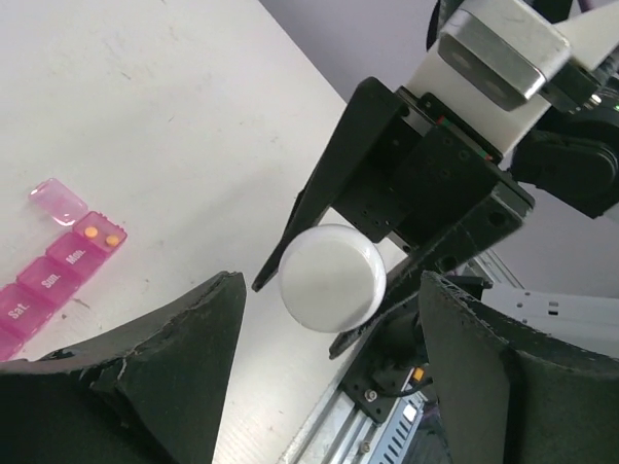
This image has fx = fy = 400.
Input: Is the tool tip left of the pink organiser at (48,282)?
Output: No
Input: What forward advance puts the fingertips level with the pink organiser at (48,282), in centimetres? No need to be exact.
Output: Approx. 9 centimetres
